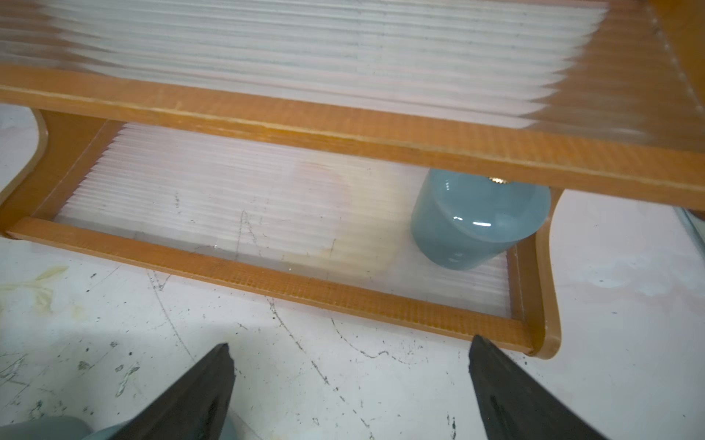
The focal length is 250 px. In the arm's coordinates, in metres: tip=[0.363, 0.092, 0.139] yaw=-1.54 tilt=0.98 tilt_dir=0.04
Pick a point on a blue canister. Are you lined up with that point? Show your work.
Blue canister: at (473, 214)
Where the gripper would land if lowered vertically: (352, 361)
Error right in the image ~ 0.074 m
Error up in the image ~ 0.072 m
Image right, in the arm's axes = (cos(yaw), sin(yaw)) = (cos(-1.54), sin(-1.54)) = (0.031, -1.000)
Image up, in the arm's axes = (-sin(yaw), cos(yaw)) = (1.000, 0.031)
Move = error right * image right + error up * image up = 0.074 * (0.031, -1.000) + 0.072 * (1.000, 0.031) = (0.074, -0.072) m
New position = tip + move = (0.363, 0.092) + (0.074, -0.072) = (0.437, 0.020) m
Length of the move = sqrt(0.074**2 + (-0.072)**2) = 0.103 m
Lined up (within 0.02 m)? 0.103 >= 0.02, so no
